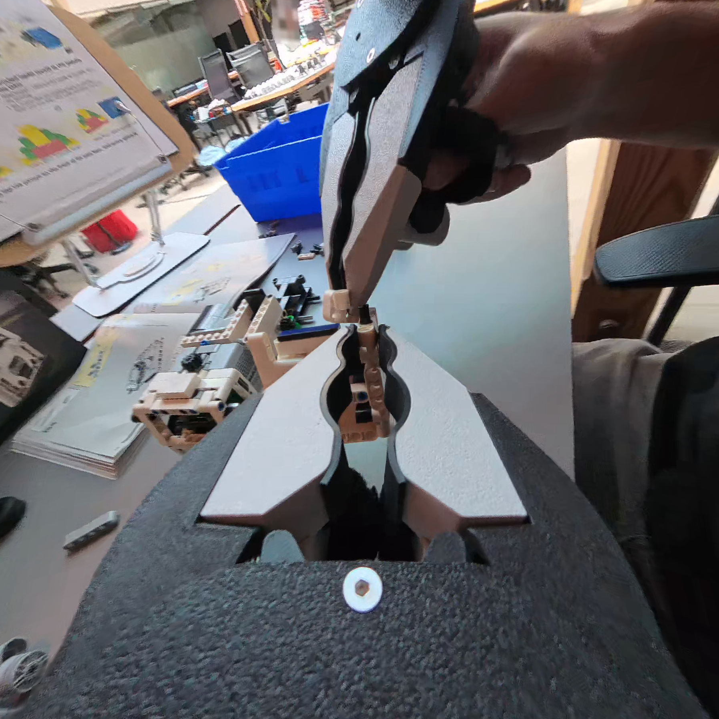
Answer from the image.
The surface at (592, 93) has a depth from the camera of 16.1 centimetres.
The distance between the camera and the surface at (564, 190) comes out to 35.8 centimetres.
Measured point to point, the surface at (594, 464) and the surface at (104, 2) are 804.5 centimetres apart.
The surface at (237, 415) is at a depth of 8.9 centimetres.
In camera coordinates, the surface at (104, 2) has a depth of 491.2 centimetres.
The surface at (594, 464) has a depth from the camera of 31.0 centimetres.
